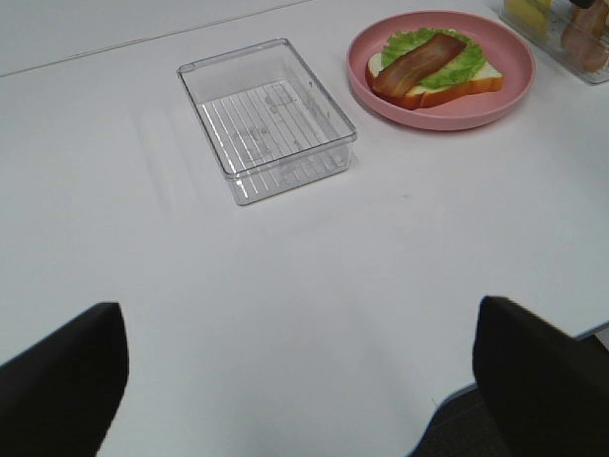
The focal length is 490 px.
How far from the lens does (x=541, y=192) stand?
467mm

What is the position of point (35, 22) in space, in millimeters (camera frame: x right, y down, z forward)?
(-394, -302, 701)

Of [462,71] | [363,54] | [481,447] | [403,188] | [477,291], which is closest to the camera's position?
[477,291]

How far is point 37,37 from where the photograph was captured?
2.216ft

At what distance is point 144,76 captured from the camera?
1.998 ft

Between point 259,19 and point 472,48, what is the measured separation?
300 mm

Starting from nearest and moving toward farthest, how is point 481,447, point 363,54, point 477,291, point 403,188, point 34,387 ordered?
point 34,387, point 477,291, point 403,188, point 363,54, point 481,447

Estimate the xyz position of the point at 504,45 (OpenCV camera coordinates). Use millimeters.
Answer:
(239, -218, 579)

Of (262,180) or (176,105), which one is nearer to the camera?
(262,180)

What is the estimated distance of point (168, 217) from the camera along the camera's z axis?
0.47 meters

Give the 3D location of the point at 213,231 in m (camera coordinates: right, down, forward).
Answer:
(-0.085, 0.003, 0.453)

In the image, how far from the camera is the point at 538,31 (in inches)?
23.91

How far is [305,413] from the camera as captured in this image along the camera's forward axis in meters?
0.35

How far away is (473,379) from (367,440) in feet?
0.29

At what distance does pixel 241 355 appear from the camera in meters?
0.38

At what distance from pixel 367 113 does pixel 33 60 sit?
1.479 ft

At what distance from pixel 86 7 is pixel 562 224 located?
0.71 metres

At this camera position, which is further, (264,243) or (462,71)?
(462,71)

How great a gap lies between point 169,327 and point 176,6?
52.6 cm

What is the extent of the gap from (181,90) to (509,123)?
382mm

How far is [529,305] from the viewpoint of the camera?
39.5 cm

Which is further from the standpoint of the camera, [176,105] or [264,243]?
[176,105]

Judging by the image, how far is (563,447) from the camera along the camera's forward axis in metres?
0.09
